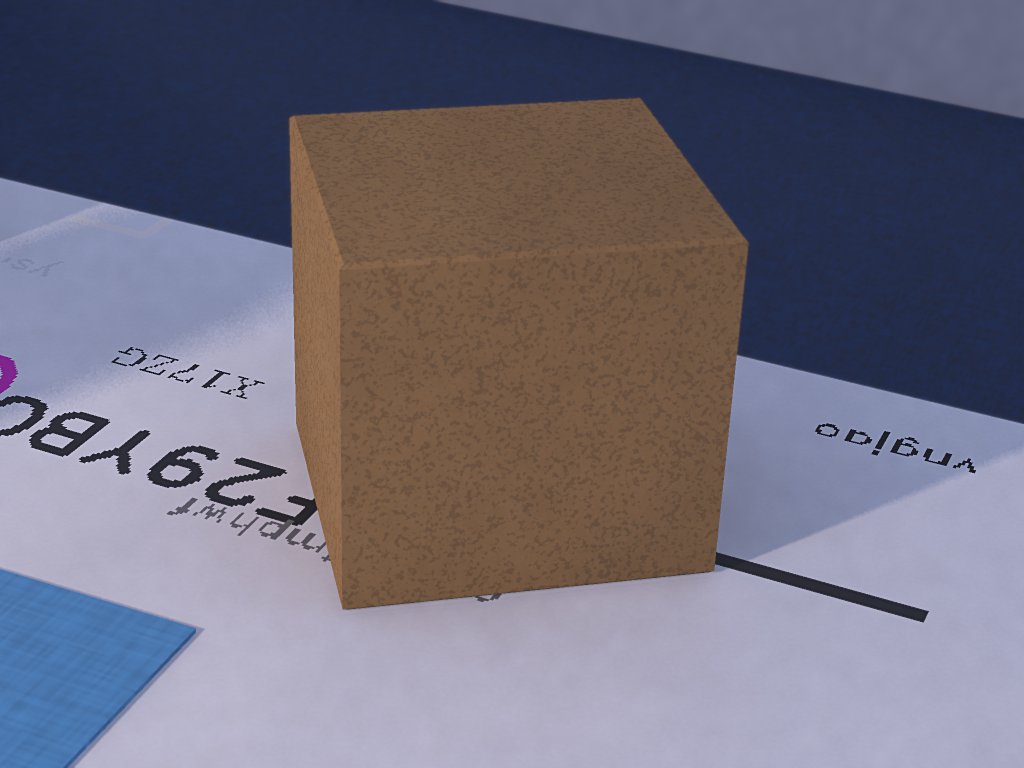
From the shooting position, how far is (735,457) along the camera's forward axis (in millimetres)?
401

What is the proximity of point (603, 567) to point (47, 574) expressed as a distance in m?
0.101

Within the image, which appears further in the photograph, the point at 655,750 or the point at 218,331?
the point at 218,331

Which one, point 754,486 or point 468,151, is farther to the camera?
point 754,486

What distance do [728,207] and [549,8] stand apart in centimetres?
70.3

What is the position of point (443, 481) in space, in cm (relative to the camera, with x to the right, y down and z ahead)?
(-1.2, 1.7, 34.2)

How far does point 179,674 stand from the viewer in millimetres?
334

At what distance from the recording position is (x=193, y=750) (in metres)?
0.317

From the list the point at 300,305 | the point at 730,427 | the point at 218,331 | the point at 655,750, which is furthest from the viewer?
the point at 218,331

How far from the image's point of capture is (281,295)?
0.457 metres

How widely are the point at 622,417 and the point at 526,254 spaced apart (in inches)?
1.48

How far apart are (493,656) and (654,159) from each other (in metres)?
0.094

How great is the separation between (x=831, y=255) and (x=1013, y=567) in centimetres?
203.8

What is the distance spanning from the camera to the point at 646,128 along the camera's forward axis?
14.63 inches

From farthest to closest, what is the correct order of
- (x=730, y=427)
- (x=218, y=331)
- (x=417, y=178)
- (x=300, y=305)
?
1. (x=218, y=331)
2. (x=730, y=427)
3. (x=300, y=305)
4. (x=417, y=178)

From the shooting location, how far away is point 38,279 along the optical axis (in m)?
0.459

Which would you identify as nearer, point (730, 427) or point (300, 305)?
point (300, 305)

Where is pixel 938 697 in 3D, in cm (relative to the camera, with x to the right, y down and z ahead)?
(7.3, 5.3, 33.6)

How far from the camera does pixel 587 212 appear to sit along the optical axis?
338 mm

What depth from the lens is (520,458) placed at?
34.3 cm

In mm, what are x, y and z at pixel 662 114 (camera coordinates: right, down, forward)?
(210, -377, 2755)

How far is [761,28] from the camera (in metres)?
2.911
